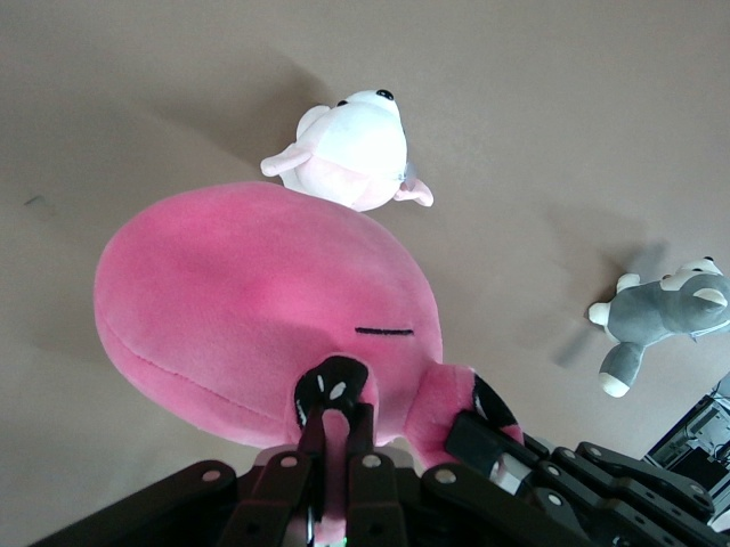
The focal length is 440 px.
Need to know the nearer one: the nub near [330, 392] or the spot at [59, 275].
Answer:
the nub near [330, 392]
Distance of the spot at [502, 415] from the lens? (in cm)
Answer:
approx. 20.7 cm
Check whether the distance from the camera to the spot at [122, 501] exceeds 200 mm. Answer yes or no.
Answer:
no
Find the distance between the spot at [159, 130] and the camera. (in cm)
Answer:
approx. 46.1 cm
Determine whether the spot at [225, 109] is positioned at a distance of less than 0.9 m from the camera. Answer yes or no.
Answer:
yes
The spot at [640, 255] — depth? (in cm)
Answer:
approx. 77.2 cm
